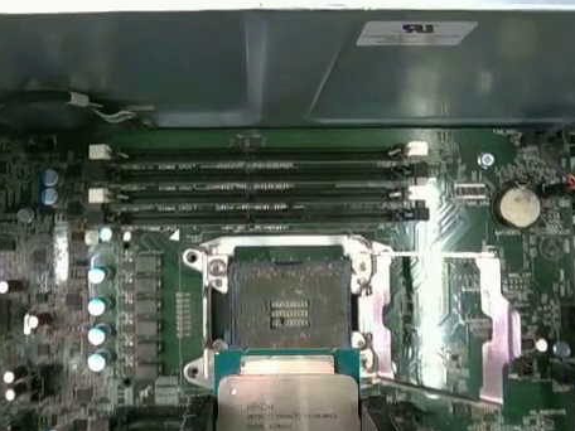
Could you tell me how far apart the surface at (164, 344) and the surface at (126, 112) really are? The distance is about 0.112 m.
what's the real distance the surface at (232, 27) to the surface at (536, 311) Straight line: 0.210 m.
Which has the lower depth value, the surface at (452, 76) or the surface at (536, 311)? The surface at (452, 76) is nearer.
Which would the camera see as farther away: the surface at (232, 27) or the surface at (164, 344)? The surface at (164, 344) lies farther out.
